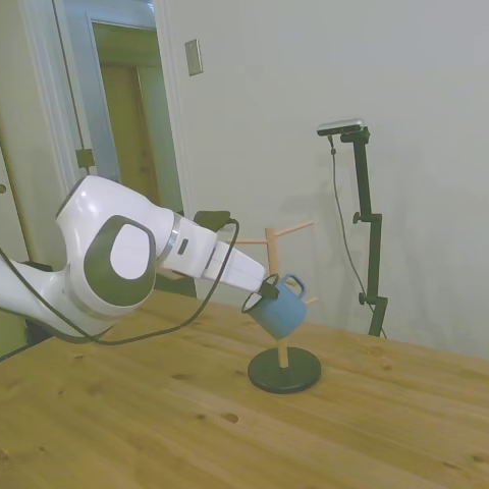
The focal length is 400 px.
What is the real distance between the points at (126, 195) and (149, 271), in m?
0.110
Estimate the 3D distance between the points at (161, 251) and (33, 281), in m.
0.162
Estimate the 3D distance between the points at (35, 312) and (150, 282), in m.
0.155
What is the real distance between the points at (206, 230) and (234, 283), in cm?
7.5
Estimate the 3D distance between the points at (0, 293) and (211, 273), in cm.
24.6
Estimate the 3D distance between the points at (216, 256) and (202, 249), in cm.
2.1
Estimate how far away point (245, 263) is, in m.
0.500
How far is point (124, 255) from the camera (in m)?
0.438
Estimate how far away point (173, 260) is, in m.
0.512
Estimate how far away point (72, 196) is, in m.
0.466
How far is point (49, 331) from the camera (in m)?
0.503
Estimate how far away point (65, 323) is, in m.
0.480
